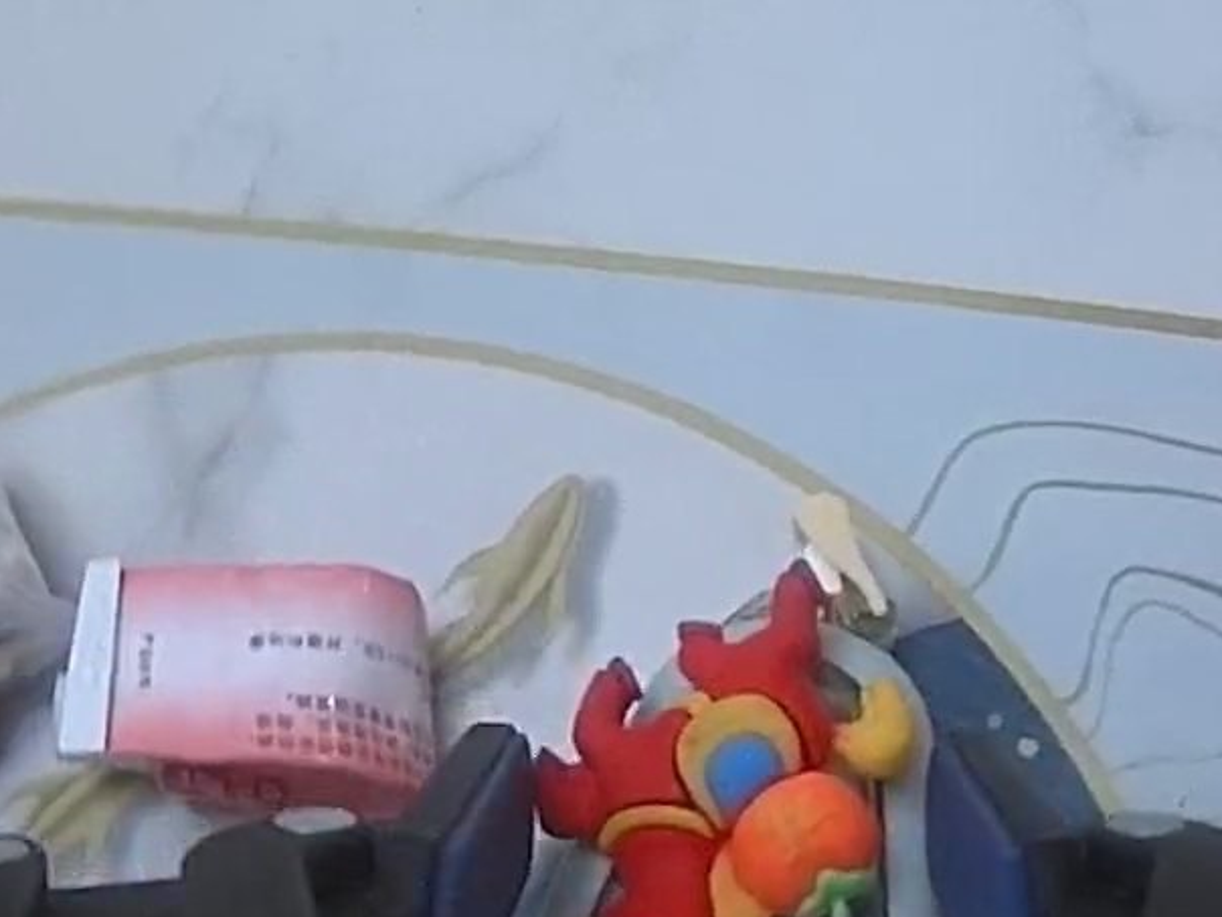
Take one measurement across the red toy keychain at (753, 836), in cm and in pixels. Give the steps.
True size ≈ 3.4 cm
Opposite edges: (575, 718), (857, 905)
Apparent size = √((857 - 575)² + (905 - 718)²) = 338 px
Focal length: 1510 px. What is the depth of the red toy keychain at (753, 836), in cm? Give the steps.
Distance = focal length × true size / apparent size = 1510 × 3.4 / 338 = 15.2 cm
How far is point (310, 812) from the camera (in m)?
0.180
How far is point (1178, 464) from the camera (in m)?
0.211
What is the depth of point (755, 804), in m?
0.139
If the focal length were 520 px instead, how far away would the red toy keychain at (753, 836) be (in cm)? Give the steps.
Distance = focal length × true size / apparent size = 520 × 3.4 / 338 = 5.2 cm
